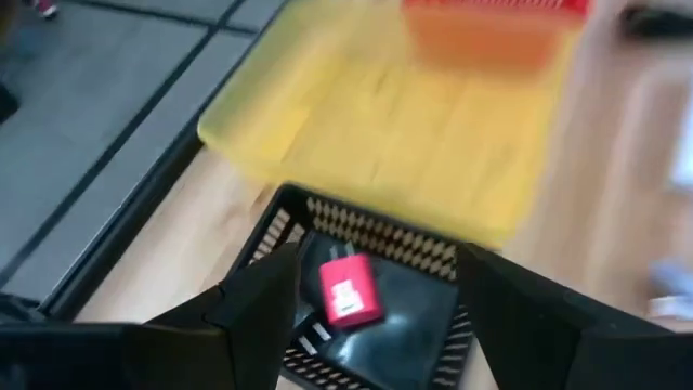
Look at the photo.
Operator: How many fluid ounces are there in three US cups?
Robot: Three US cups equal 24 US fluid ounces.
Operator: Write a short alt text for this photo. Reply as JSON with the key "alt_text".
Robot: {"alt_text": "A pink-red plug adapter in a black basket on a wooden table, between dark gripper fingers, with a translucent yellow bin behind"}
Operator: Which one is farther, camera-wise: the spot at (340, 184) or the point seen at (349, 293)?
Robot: The spot at (340, 184), by depth.
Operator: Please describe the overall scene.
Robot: A gripper's dark fingers reach over a black basket with patterned holes in its sides, which holds a small pink-red plug adapter. The basket sits on a light wooden table next to a translucent yellow bin, with a red container beyond it. A grey tiled floor shows on the left, and some blurry items lie on the right.
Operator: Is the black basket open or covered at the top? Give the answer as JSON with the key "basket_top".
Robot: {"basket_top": "open"}
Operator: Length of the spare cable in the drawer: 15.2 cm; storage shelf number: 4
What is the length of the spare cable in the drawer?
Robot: 15.2 cm
